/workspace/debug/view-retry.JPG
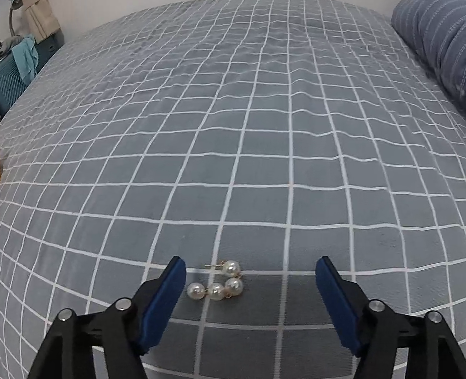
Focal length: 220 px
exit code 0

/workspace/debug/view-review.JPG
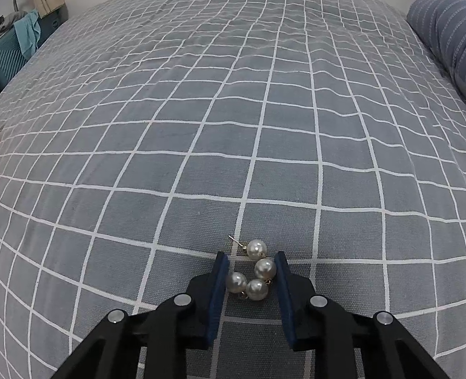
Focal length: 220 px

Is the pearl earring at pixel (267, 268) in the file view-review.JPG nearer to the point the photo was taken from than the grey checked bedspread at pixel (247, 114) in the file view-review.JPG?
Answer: Yes.
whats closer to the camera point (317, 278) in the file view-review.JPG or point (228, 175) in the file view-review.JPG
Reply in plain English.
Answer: That's point (317, 278) in the file view-review.JPG.
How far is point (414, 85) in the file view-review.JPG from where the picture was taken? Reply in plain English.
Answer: Depth: 9.4 in.
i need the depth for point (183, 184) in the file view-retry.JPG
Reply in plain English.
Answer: About 7.6 in from the camera.
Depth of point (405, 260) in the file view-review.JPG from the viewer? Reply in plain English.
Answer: It's about 4.3 in away.
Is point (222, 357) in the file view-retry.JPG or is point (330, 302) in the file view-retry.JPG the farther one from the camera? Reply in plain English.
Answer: Point (222, 357) in the file view-retry.JPG, I'd say.
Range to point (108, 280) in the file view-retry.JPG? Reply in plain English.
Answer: Maybe 5.7 in.
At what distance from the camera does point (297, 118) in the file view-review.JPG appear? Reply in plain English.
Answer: About 7.4 in.
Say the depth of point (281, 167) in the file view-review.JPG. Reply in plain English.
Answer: The depth is 6.2 in.
